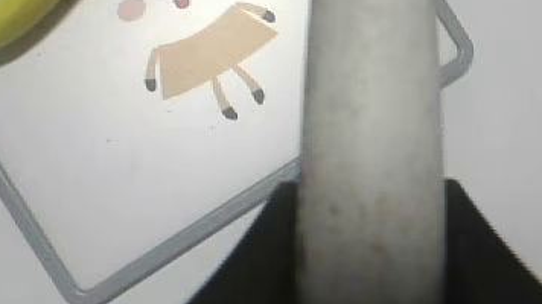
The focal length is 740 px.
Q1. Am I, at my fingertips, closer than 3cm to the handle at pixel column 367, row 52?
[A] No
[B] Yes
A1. [A]

